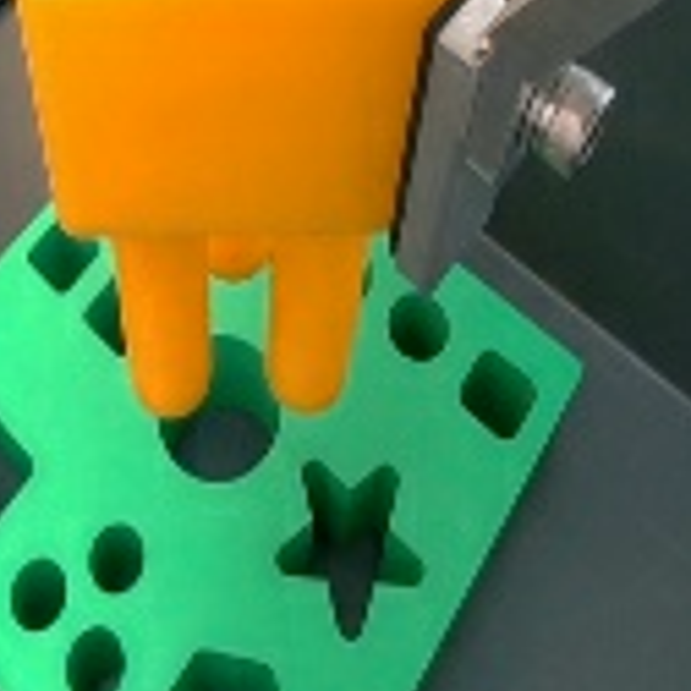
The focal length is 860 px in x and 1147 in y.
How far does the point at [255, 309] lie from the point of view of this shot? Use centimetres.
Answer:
37.7 centimetres
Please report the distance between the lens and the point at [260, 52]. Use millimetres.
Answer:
115 millimetres
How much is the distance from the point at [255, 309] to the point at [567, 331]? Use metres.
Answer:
0.165 metres
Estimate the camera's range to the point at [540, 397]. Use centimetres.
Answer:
37.3 centimetres
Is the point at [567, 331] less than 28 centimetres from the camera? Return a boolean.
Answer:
false
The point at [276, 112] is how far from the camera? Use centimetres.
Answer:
12.3 centimetres
